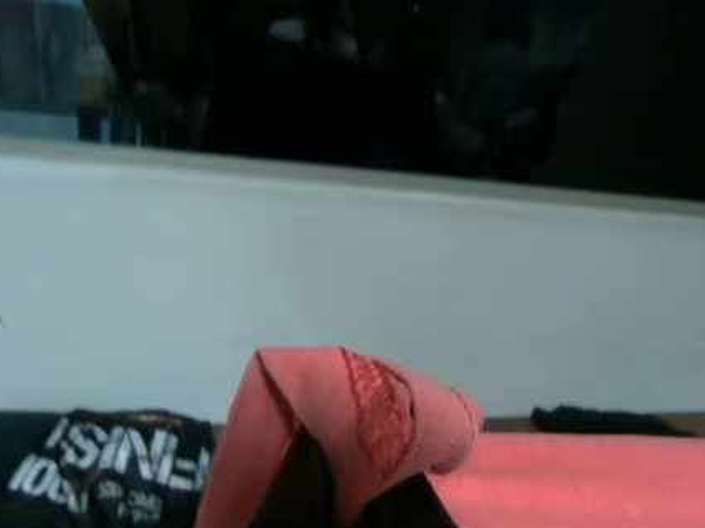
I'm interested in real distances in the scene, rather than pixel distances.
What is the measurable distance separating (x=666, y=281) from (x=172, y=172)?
73.1 cm

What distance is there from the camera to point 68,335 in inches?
25.79

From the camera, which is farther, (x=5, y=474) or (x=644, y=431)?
(x=644, y=431)

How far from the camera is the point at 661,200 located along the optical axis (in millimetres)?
803

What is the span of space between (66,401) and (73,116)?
1.194ft

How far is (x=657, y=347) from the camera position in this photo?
88.1cm

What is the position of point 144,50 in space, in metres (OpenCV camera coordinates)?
(-0.241, -0.247, 0.613)

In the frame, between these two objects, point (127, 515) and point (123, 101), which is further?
point (123, 101)

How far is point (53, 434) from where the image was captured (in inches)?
20.87

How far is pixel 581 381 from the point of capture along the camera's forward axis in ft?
2.885

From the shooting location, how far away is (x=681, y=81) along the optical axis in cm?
76.1

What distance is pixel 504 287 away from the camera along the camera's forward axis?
2.498 feet

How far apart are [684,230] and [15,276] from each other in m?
0.895

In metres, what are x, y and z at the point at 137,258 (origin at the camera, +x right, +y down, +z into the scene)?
(-0.253, -0.007, 0.630)

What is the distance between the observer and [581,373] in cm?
87.2

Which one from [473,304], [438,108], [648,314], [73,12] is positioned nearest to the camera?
[73,12]

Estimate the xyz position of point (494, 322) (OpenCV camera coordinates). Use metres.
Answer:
(0.207, 0.086, 0.786)

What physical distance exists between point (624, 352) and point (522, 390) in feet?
0.591

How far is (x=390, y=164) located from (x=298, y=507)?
684 millimetres

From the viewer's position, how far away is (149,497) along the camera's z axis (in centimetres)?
51.7

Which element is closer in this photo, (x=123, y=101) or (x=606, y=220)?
(x=123, y=101)

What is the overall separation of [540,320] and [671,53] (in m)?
0.418

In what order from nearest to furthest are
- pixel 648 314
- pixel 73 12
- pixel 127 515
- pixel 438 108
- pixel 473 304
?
pixel 127 515, pixel 73 12, pixel 438 108, pixel 473 304, pixel 648 314
